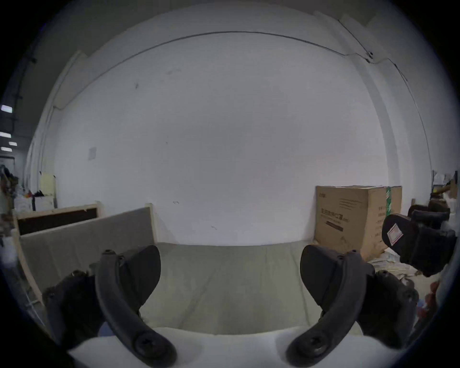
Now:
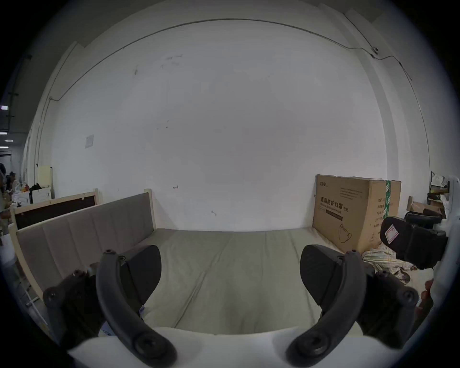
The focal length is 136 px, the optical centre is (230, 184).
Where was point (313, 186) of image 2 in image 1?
[312, 198]
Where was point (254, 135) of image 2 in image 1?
[252, 150]
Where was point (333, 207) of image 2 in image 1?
[333, 218]
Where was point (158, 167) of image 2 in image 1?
[159, 182]
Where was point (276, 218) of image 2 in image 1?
[276, 231]
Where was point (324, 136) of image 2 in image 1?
[322, 147]
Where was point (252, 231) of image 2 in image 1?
[252, 245]
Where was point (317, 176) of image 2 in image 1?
[316, 187]
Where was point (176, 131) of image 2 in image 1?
[176, 147]
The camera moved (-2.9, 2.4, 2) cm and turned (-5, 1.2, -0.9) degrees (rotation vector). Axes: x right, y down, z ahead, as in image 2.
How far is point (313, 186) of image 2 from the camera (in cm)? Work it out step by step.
Match in image 1: (312, 198)
Lens distortion: too large to triangulate
Estimated depth ≈ 108.1 cm
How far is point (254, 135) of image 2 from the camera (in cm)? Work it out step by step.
Match in image 1: (252, 150)
Lens distortion: small
Without the rotation = (252, 150) rotated by (5, -1.2, 0.9) degrees = (250, 138)
Shift in x = 250 - 254 = -4 px, too small to triangulate
Estimated depth ≈ 103.4 cm
